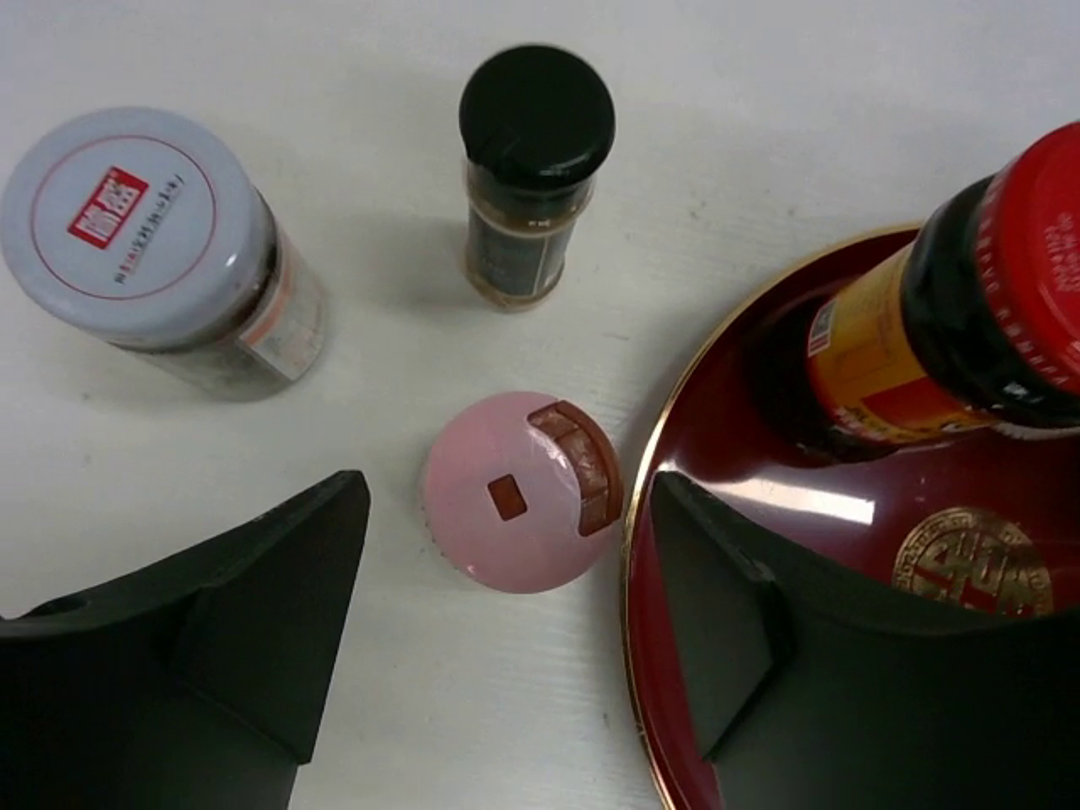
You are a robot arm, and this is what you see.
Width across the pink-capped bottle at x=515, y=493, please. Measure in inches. 1.8
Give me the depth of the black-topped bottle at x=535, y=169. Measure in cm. 16.6
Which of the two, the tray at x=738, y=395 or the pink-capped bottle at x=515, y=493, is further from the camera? tray
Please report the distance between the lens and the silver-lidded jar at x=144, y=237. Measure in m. 0.163
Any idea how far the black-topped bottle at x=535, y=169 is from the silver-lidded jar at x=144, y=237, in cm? 10.0
